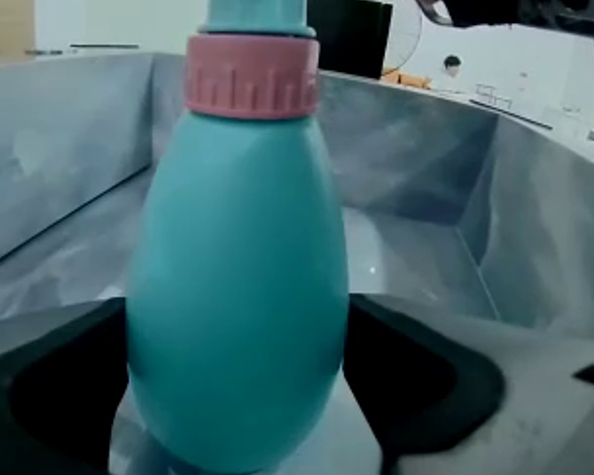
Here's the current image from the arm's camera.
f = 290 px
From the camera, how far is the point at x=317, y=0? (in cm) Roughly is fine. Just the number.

97

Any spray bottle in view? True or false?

True.

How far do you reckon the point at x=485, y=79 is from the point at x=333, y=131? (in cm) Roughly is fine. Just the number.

364

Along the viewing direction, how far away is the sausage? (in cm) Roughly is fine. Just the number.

Can't see any sausage.

